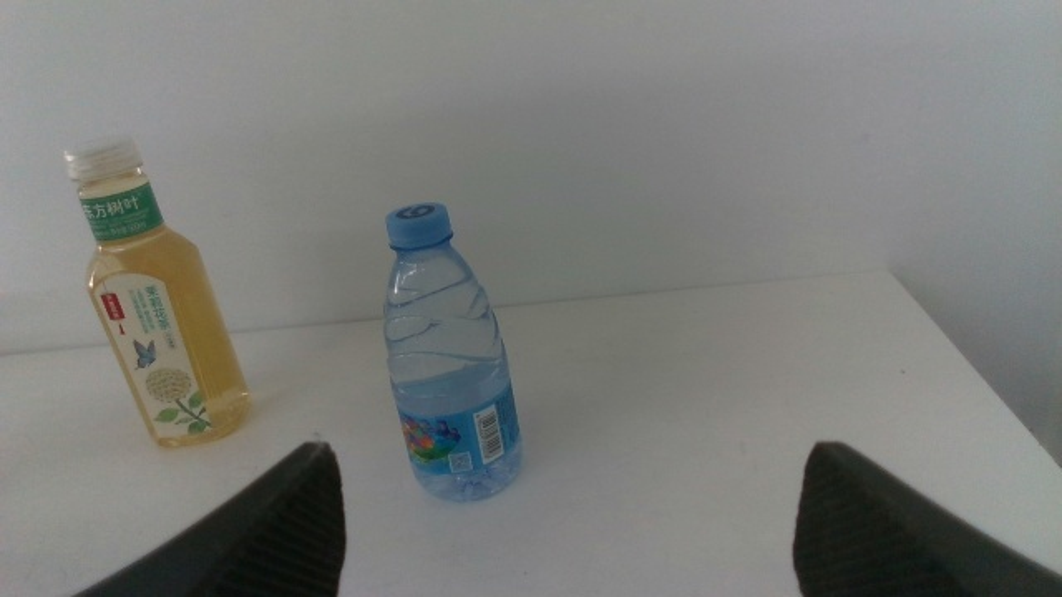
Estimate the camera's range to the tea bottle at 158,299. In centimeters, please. Along the camera's viewing axis, the tea bottle at 158,299 is 47.0 centimeters out.
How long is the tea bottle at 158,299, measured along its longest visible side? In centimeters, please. End to end, the tea bottle at 158,299 spans about 20.0 centimeters.
